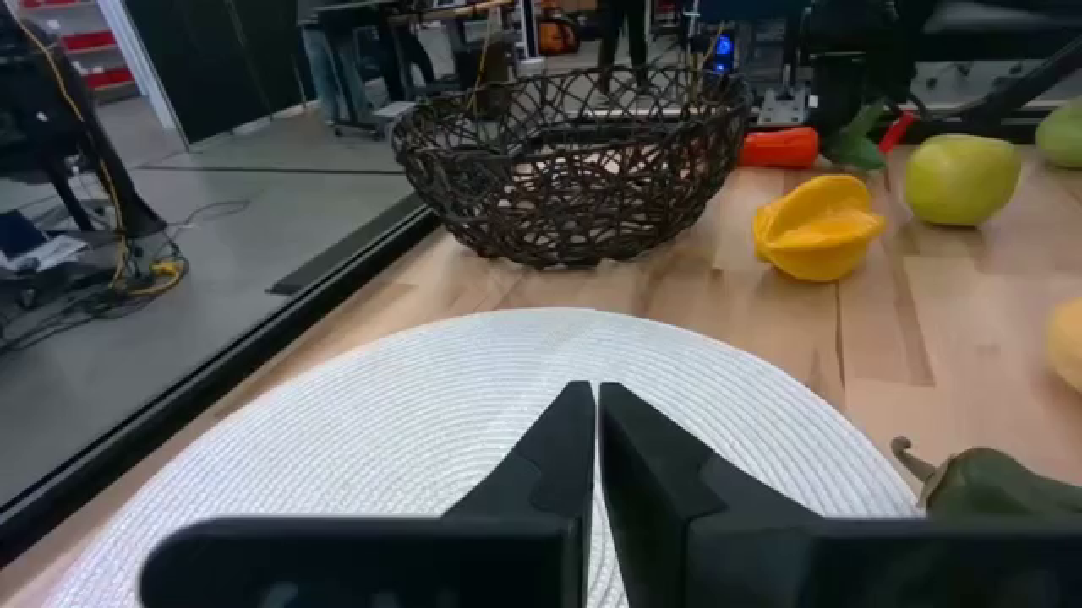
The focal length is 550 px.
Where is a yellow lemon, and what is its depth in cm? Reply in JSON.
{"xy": [817, 227], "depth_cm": 38.6}
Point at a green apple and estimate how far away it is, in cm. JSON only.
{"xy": [964, 169], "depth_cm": 42.1}
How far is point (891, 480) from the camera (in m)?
0.26
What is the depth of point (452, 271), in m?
0.49
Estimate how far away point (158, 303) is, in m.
2.59
